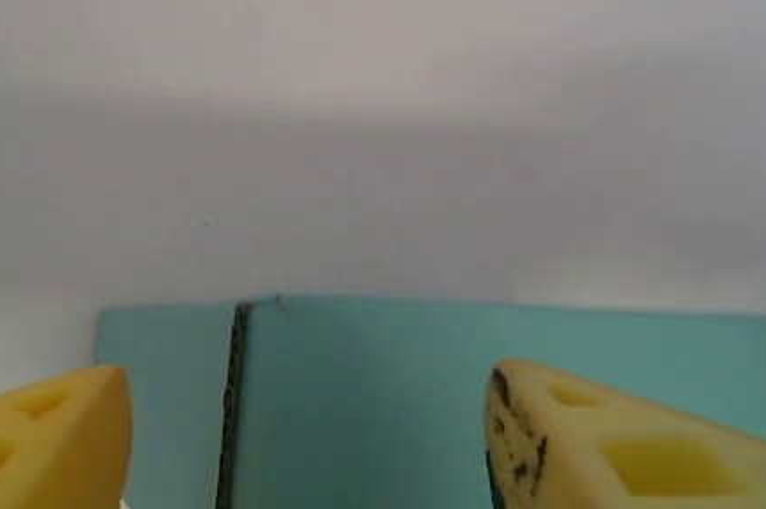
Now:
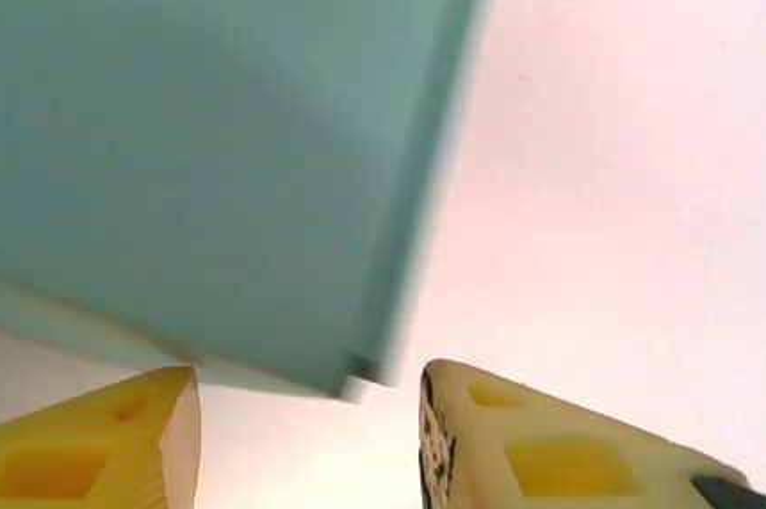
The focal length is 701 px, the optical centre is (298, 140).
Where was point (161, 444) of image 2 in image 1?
on the gripper
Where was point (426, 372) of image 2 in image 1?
on the gripper
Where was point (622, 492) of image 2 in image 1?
on the gripper
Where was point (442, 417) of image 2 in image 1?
on the gripper
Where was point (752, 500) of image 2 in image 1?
on the gripper
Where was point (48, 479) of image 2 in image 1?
on the gripper
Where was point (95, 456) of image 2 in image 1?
on the gripper
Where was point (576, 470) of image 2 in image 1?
on the gripper
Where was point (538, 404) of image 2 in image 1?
on the gripper
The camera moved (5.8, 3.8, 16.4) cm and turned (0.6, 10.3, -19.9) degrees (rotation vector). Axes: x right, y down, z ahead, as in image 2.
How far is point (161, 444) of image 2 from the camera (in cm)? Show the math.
Match in image 1: it moves with the camera, so can't triangulate
Depth by eye ~ 7.3 cm
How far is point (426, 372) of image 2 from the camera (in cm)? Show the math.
Match in image 1: it moves with the camera, so can't triangulate
Depth by eye ~ 8.7 cm
